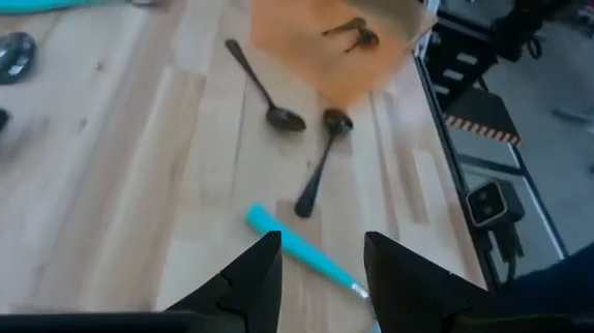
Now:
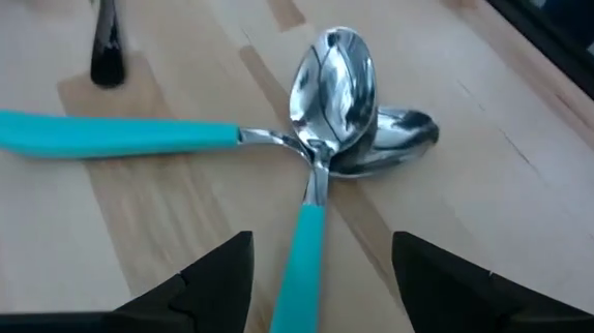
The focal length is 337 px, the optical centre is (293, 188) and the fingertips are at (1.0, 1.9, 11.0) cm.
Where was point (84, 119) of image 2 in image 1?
[283, 227]
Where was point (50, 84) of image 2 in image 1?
[273, 198]
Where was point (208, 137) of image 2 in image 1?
[334, 272]
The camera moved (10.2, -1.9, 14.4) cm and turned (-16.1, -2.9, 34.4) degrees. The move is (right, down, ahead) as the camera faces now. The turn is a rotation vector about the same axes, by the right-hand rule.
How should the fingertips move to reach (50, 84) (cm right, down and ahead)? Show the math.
In image 1: (273, 198)
Lens distortion: small
Corrected for the turn = (273, 198) rotated by (16.1, 2.9, -34.4) degrees = (270, 112)
Disparity in x = 270 − 50 = 220 px
Pixels from centre = 270 − 293 = -23 px
Depth = (focal length × move right − pixels from centre × move ahead) / disparity = (337 × 10.2 − (-23) × 14.4) / 220 = (3437.4 − (-331.2)) / 220 = 3768.6 / 220 = 17.1 cm
Right of the camera ≈ -12.5 cm
Down from the camera ≈ -5.4 cm
From the fingertips = (right, down, depth) − fingertips = (-12.5, -5.4, 17.1) − (1.0, 1.9, 11.0) = (-13.5, -7.3, 6.1) cm
Between the fingers? no
